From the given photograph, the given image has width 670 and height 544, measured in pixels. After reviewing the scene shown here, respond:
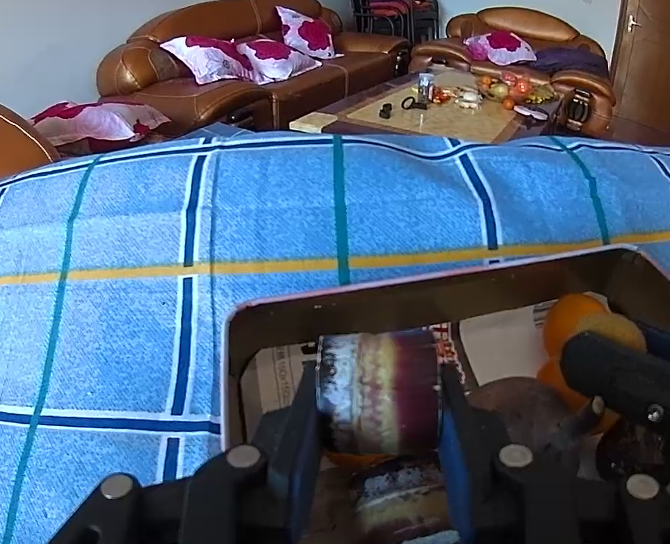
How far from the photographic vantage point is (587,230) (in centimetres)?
21.9

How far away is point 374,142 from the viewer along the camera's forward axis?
9.59 inches

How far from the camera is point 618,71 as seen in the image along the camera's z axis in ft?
9.693

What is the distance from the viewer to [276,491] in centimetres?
7.5

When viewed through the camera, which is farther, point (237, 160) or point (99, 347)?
point (237, 160)

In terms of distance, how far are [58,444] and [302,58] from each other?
2478 millimetres

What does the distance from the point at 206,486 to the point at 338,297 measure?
101 mm

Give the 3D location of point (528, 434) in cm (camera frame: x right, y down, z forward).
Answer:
(5.6, 4.8, 10.9)

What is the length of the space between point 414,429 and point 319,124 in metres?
1.386

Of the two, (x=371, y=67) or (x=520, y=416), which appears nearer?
(x=520, y=416)

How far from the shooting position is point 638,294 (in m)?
0.180

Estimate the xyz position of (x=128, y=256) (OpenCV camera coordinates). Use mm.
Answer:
(-110, -8, 207)

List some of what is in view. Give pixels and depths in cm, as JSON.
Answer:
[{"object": "blue checked cloth", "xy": [45, 294], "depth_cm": 19.6}]

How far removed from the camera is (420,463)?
4.57 inches

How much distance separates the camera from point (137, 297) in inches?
7.87

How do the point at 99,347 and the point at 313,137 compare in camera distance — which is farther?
the point at 313,137

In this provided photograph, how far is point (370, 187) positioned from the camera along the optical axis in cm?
22.1

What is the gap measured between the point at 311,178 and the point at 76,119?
1.213 m
